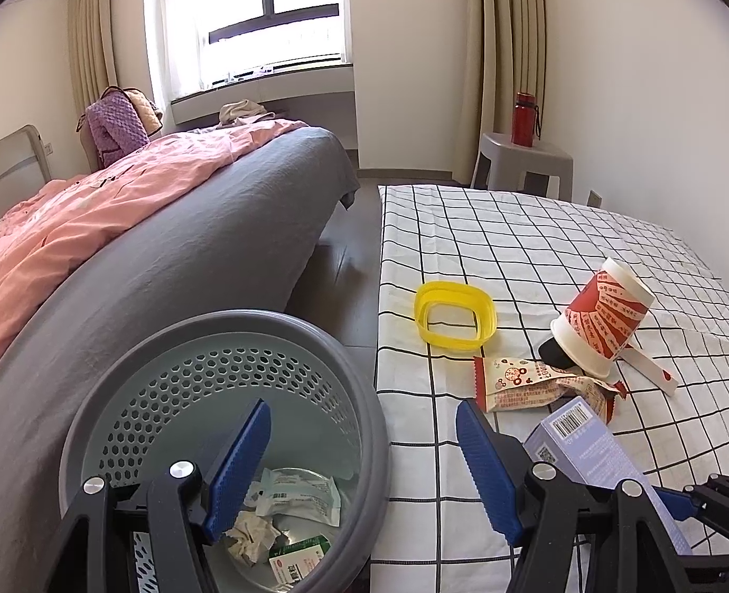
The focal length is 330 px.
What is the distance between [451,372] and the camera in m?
0.239

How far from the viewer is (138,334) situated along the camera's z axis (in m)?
0.301

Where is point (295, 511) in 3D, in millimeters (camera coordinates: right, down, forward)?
(-87, 265, 333)

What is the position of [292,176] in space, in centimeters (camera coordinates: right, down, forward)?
(-16.8, -28.8, 72.5)

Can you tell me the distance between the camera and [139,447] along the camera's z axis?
0.240m

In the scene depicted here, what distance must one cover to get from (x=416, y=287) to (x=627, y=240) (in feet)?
1.455

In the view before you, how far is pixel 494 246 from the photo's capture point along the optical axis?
0.393 m

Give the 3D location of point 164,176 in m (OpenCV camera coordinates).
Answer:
(-0.382, -0.243, 0.513)

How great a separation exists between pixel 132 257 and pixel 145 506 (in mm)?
414

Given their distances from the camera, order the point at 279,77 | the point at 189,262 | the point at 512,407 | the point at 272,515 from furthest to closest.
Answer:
1. the point at 279,77
2. the point at 189,262
3. the point at 272,515
4. the point at 512,407

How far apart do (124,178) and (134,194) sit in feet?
0.318

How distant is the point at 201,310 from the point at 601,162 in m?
1.383

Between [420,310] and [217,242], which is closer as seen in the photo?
[420,310]

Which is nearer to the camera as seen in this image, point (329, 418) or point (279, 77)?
point (329, 418)

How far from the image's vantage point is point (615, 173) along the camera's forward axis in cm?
86.3

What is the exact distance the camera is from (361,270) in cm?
121.5

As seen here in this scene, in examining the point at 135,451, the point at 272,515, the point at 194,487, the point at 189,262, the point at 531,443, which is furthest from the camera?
the point at 189,262

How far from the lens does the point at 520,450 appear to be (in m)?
0.079

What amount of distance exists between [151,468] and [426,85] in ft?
6.516

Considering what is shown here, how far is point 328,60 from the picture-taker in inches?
77.83

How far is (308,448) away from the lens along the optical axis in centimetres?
36.2

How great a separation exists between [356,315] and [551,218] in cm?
67.6

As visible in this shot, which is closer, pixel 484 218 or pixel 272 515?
pixel 272 515
